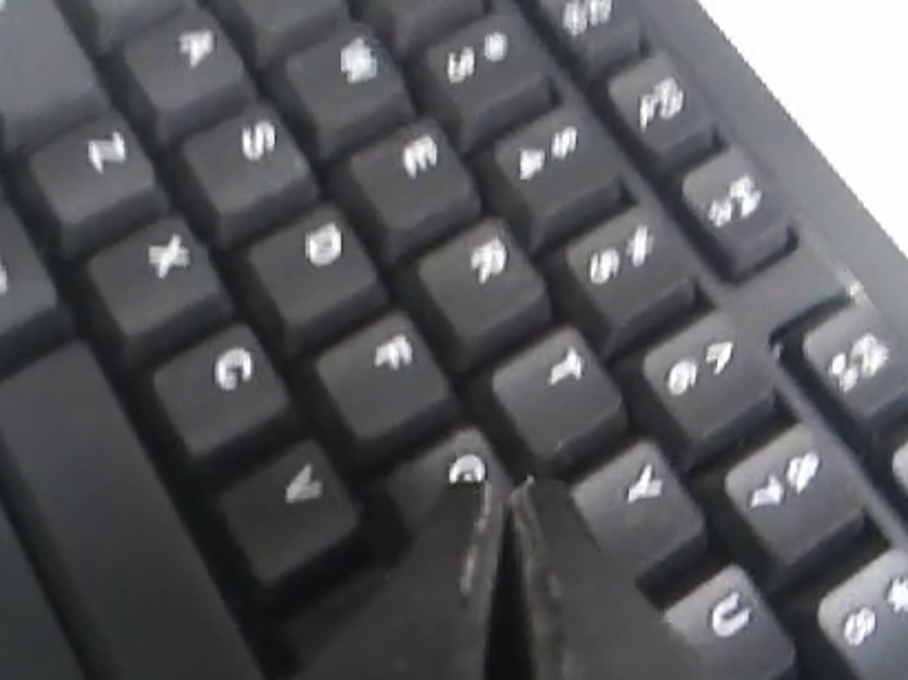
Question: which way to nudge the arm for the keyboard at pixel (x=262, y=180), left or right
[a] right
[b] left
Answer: b

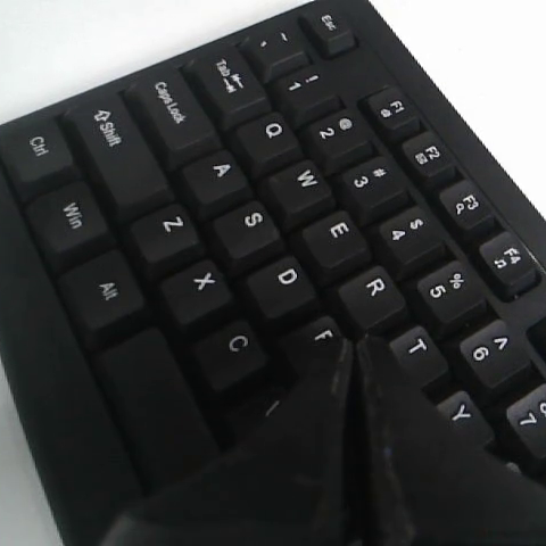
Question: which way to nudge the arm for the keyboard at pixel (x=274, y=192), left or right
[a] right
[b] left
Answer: b

